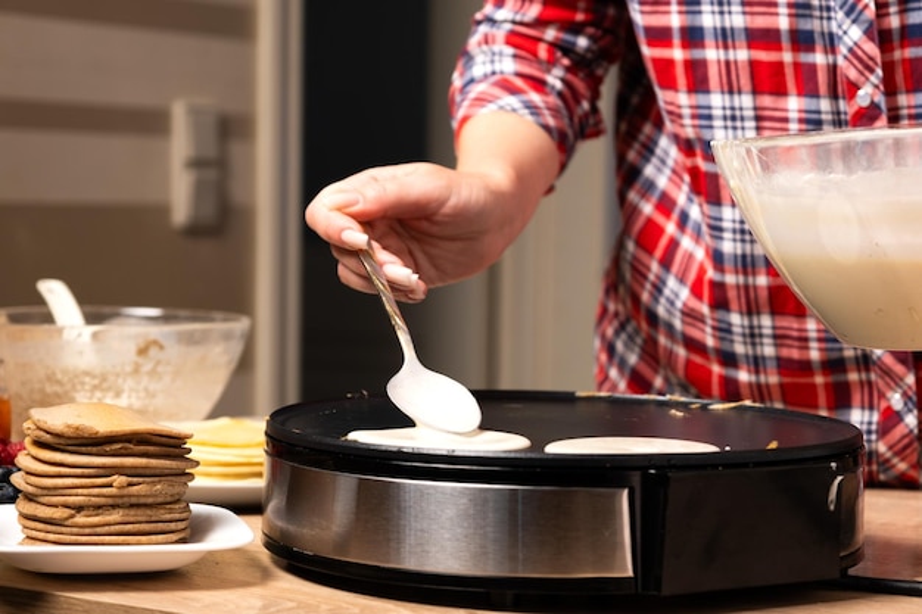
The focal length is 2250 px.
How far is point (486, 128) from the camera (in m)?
1.729
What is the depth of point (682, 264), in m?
1.774
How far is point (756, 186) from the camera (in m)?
1.266
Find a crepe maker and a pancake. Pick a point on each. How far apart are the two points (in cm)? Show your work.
Crepe maker: at (567, 501), depth ≈ 117.1 cm
Pancake: at (89, 471), depth ≈ 122.2 cm
Offset across the image ≈ 25.7 cm
Depth offset = 122.2 − 117.1 = 5.1 cm
Straight-line distance = √(offset across the image² + depth offset²) = √(25.7² + 5.1²) = 26.2 cm
